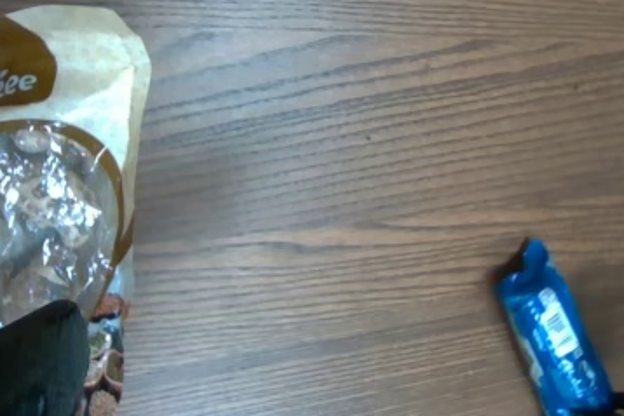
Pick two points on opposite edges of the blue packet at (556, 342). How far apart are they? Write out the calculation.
Actual span ≈ 4.4 cm
Edge pixels: (525, 354), (583, 332)
Span in pixels = sqrt((583 - 525)^2 + (354 - 332)^2) = 62 px
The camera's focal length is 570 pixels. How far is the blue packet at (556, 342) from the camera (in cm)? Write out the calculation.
Depth = focal length * actual span / span in pixels = 570 * 4.4 / 62 = 40.5 cm
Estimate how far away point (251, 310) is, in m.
0.34
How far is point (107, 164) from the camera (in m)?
0.26
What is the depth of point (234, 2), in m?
0.33
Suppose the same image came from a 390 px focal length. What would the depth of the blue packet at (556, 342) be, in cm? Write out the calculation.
Depth = focal length * actual span / span in pixels = 390 * 4.4 / 62 = 27.7 cm
